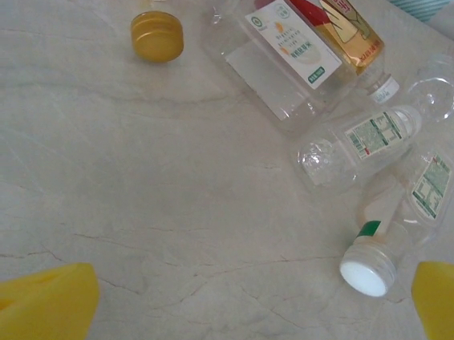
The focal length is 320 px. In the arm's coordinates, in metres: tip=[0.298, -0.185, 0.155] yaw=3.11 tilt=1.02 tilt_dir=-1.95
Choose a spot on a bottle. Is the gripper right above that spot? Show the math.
Bottle: at (257, 31)
Where the gripper would land: (152, 303)
Error right in the image ≈ 0.046 m
Error up in the image ≈ 0.208 m
Image right, in the arm's axes = (cos(yaw), sin(yaw)) = (cos(3.11), sin(3.11)) = (-1.000, 0.032)
Image up, in the arm's axes = (-sin(yaw), cos(yaw)) = (-0.032, -1.000)
Move = error right · image right + error up · image up = 0.046 · (-1.000, 0.032) + 0.208 · (-0.032, -1.000) = (-0.053, -0.207) m
Goal = tip + move = (0.298, -0.185) + (-0.053, -0.207) = (0.245, -0.392) m
Length of the move = √((-0.053)² + (-0.207)²) = 0.214 m
Lined up (within 0.02 m)? 0.214 ≥ 0.02, so no
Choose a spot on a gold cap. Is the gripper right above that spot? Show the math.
Gold cap: at (157, 33)
Where the gripper would land: (152, 303)
Error right in the image ≈ -0.031 m
Error up in the image ≈ 0.180 m
Image right, in the arm's axes = (cos(yaw), sin(yaw)) = (cos(3.11), sin(3.11)) = (-1.000, 0.032)
Image up, in the arm's axes = (-sin(yaw), cos(yaw)) = (-0.032, -1.000)
Move = error right · image right + error up · image up = -0.031 · (-1.000, 0.032) + 0.180 · (-0.032, -1.000) = (0.025, -0.181) m
Goal = tip + move = (0.298, -0.185) + (0.025, -0.181) = (0.323, -0.366) m
Length of the move = √(0.025² + (-0.181)²) = 0.183 m
Lined up (within 0.02 m)? 0.183 ≥ 0.02, so no
